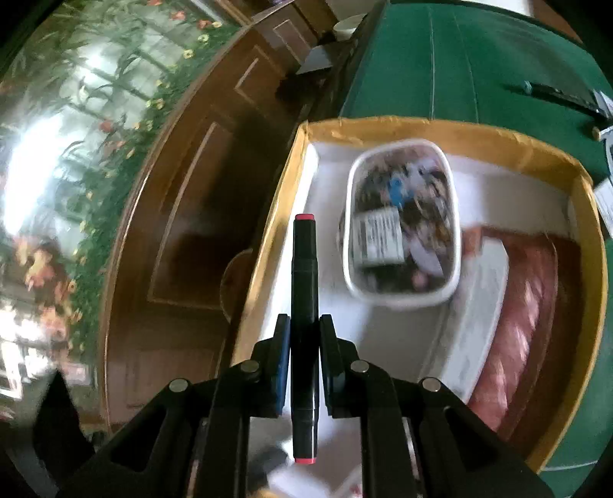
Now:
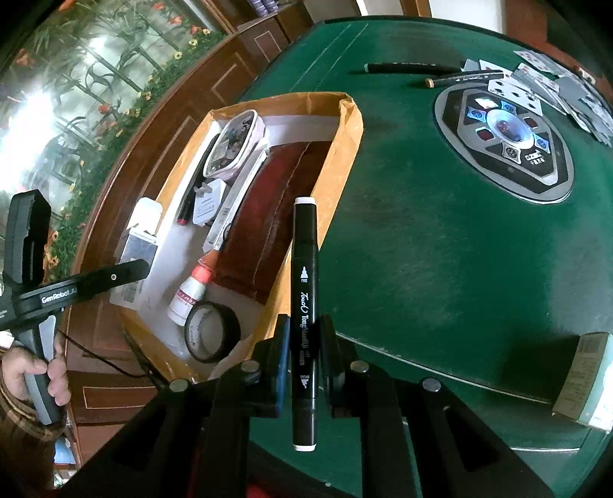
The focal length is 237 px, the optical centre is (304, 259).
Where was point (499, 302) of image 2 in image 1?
out of view
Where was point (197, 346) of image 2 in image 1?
out of view
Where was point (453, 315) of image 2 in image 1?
out of view
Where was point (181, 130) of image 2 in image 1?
[206, 140]
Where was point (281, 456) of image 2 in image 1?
out of view
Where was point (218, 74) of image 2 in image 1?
[240, 70]
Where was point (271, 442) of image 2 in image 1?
out of view
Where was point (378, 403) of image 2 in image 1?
on the gripper
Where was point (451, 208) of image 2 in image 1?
out of view
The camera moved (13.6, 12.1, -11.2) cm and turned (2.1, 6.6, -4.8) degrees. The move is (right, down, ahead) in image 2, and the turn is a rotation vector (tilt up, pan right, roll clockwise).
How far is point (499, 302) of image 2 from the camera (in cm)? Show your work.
In image 1: out of view, so can't triangulate
Depth by eye ≈ 13.2 cm
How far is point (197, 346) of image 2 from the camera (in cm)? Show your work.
In image 1: out of view, so can't triangulate
Depth by eye ≈ 20.0 cm
